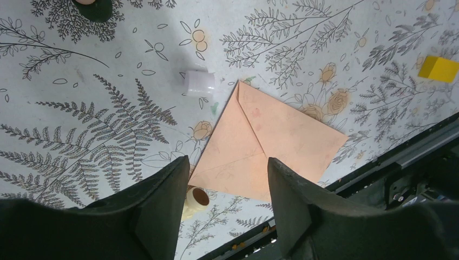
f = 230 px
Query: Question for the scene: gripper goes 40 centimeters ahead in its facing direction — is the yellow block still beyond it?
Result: no
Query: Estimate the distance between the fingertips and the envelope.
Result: 9.1 centimeters
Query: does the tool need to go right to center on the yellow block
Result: yes
